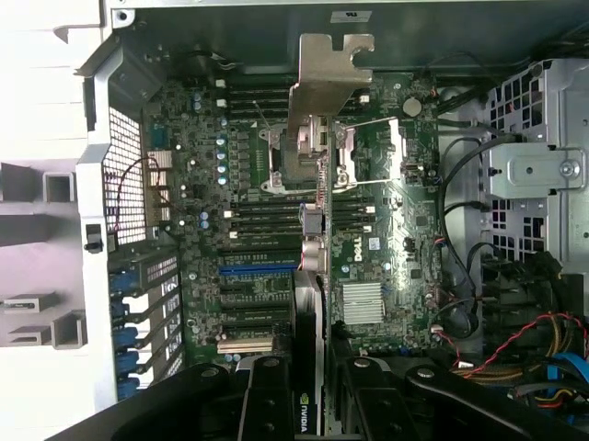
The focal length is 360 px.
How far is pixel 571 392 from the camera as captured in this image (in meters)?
0.30

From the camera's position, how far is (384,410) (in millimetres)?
80

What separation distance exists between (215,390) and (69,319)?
36.9 cm

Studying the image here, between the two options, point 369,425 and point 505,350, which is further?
point 505,350

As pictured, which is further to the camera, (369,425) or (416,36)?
(416,36)

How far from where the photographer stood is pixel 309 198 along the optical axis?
0.39 meters

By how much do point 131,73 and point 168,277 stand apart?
0.19 meters

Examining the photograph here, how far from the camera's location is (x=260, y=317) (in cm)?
39.6

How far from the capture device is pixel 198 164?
385 millimetres

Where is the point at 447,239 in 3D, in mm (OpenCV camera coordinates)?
(166, 16, 389)

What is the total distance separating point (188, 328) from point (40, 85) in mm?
316

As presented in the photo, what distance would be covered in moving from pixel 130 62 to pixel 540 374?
415 millimetres

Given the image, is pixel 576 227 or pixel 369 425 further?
pixel 576 227

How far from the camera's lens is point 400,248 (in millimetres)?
399

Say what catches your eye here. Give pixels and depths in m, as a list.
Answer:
- green motherboard [386,239]: 0.398 m
- gpu [312,303]: 0.138 m

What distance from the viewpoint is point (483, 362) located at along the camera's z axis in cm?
36.7

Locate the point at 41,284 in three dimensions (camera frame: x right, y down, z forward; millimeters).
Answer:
(-283, 67, 402)

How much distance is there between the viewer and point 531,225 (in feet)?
1.13
